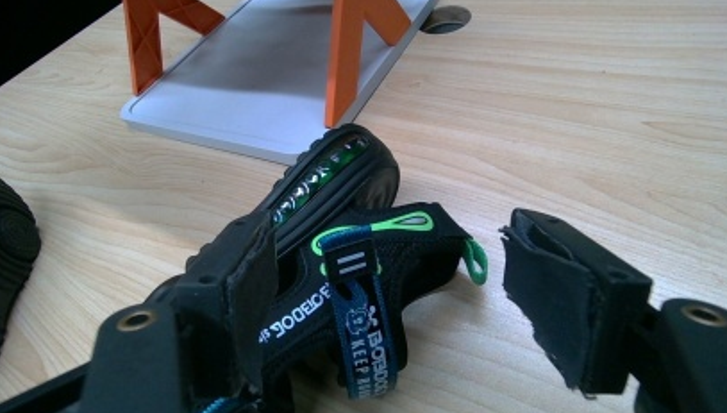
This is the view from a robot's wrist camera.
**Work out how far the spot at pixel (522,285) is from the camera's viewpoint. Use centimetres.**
9.2 cm

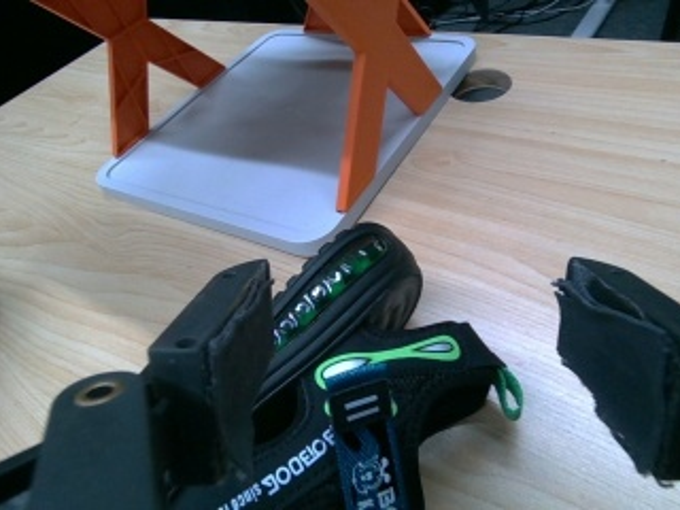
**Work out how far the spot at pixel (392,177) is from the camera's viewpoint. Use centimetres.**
31.7 cm

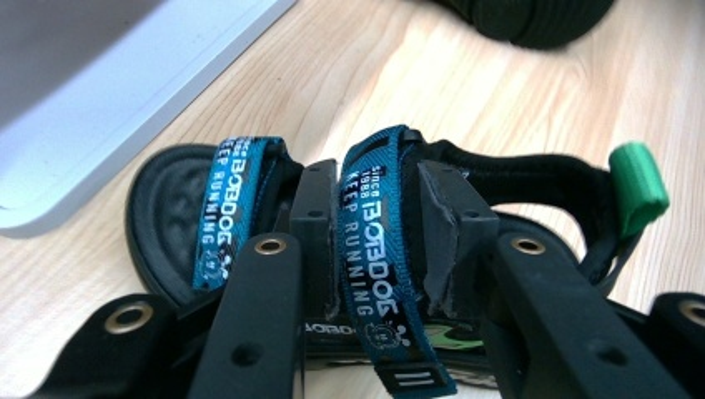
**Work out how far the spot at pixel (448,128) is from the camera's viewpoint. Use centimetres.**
21.5 cm

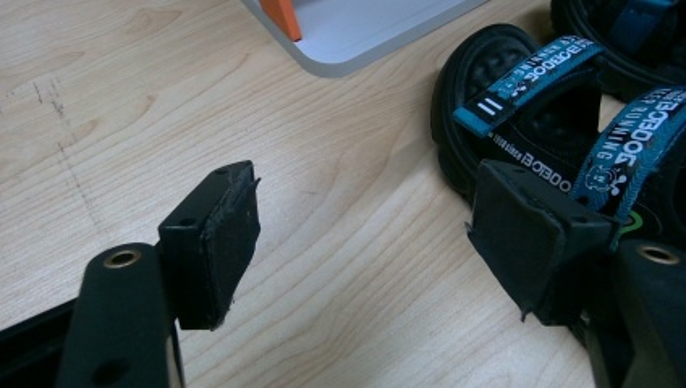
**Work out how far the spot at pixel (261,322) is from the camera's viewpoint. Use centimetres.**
15.7 cm

